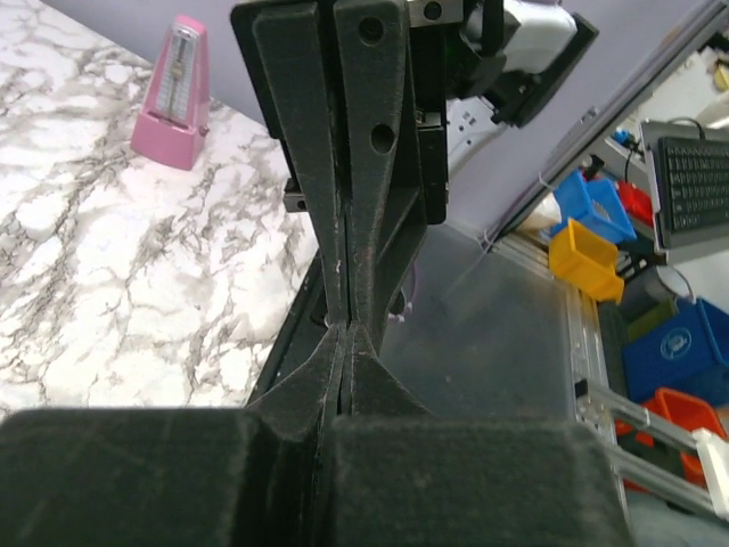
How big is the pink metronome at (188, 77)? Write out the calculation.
Physical span ≈ 20.4 cm
Endpoints: (160, 161), (205, 29)
Span in pixels = √((205 − 160)² + (161 − 29)²) = 139 px
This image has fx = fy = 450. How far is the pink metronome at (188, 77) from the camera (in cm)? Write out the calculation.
Depth = focal length × physical span / span in pixels = 450 × 20.4 / 139 = 66.0 cm
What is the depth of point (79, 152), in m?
0.630
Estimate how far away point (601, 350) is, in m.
0.908
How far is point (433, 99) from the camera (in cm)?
17.8
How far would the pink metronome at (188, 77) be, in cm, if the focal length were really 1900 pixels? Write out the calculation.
Depth = focal length × physical span / span in pixels = 1900 × 20.4 / 139 = 278.8 cm
